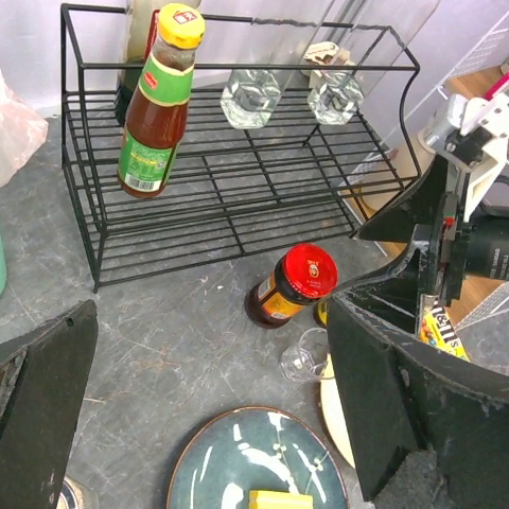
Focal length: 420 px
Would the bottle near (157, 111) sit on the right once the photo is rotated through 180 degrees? yes
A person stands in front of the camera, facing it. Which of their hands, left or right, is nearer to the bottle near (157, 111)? right
